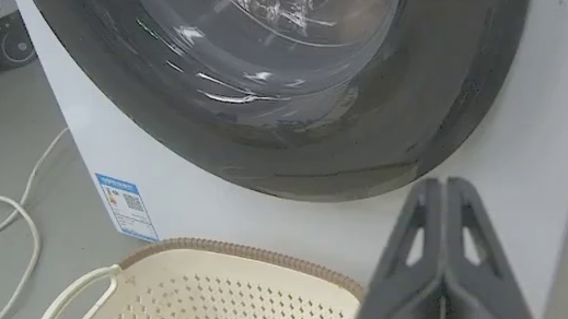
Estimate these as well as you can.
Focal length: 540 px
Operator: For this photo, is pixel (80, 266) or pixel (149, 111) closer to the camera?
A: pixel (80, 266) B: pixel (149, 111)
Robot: B
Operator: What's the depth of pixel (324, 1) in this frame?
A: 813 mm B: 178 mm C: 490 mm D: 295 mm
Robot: C
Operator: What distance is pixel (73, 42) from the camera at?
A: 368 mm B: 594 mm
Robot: B
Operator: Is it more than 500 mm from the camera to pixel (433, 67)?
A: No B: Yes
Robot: A
